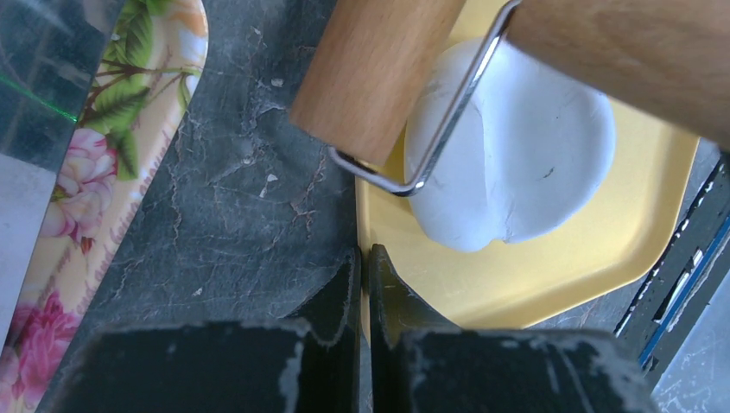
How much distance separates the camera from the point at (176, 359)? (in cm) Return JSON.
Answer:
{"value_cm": 3.2}
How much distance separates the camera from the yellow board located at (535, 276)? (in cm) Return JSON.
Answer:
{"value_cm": 20.8}
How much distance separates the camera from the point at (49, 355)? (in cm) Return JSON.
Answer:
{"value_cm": 10.2}
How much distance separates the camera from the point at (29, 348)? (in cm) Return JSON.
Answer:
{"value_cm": 10.5}
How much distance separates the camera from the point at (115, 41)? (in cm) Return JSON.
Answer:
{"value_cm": 9.7}
